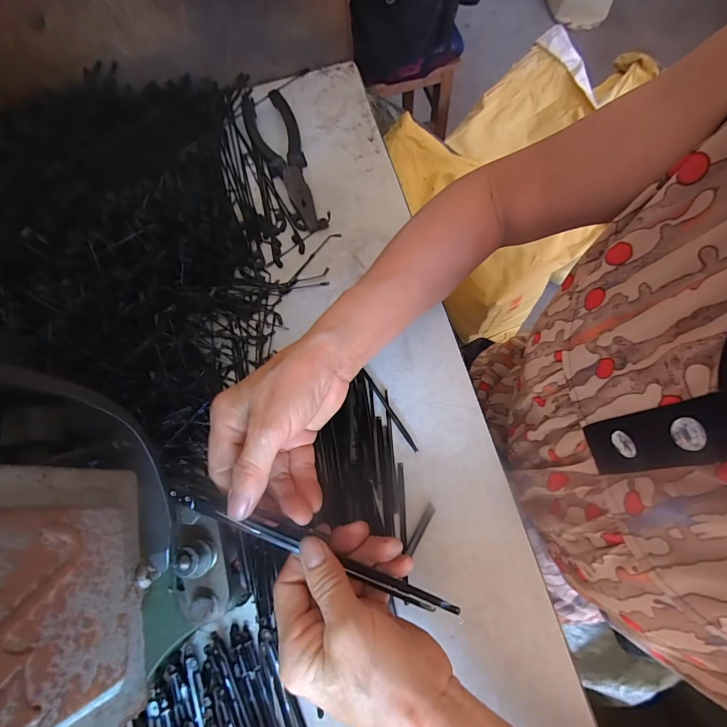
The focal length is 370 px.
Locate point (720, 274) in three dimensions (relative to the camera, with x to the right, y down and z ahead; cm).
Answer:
(15.4, -3.8, 15.5)

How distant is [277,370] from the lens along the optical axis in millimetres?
223

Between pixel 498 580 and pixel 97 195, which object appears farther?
pixel 97 195

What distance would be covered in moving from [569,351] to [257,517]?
8.79 inches

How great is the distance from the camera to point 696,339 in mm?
162

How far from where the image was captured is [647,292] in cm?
19.0

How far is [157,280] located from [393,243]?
21.5 cm

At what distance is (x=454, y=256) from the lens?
0.930ft

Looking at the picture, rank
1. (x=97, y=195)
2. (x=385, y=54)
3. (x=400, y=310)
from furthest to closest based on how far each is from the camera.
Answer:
(x=385, y=54), (x=97, y=195), (x=400, y=310)

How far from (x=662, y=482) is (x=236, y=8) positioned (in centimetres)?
56.0

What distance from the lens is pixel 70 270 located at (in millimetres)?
331

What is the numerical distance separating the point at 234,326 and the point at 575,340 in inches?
11.26

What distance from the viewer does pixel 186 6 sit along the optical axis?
38.6 cm

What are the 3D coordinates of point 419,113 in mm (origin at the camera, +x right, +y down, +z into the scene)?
(163, -715, 1063)

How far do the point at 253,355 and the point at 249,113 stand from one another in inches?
11.34

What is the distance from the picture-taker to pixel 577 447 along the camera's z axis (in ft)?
0.775

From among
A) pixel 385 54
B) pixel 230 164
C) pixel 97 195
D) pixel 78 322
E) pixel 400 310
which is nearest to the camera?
pixel 400 310

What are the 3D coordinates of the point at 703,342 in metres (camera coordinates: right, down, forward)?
(0.150, -0.009, 0.159)

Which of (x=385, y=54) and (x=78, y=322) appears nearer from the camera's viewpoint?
(x=78, y=322)

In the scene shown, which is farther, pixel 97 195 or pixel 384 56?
pixel 384 56

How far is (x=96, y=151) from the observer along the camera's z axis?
383mm

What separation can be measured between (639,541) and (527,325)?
97.2 centimetres

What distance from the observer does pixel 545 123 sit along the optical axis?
841 mm
